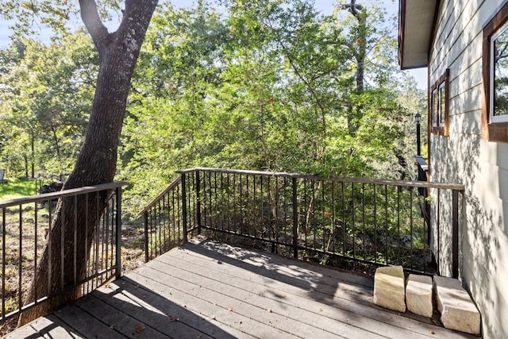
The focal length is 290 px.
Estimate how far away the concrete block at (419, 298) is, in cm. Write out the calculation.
Edge pixels: (419, 274), (420, 315)
Real span ≈ 32.9 cm
Span in the image = √((420 - 419)² + (315 - 274)²) = 41 px
Depth = focal length × real span / span in the image = 290 × 32.9 / 41 = 232.7 cm
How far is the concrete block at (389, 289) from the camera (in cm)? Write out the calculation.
Edge pixels: (393, 265), (393, 310)
Real span ≈ 38.0 cm
Span in the image = 310 - 265 = 45 px
Depth = focal length × real span / span in the image = 290 × 38.0 / 45 = 244.9 cm
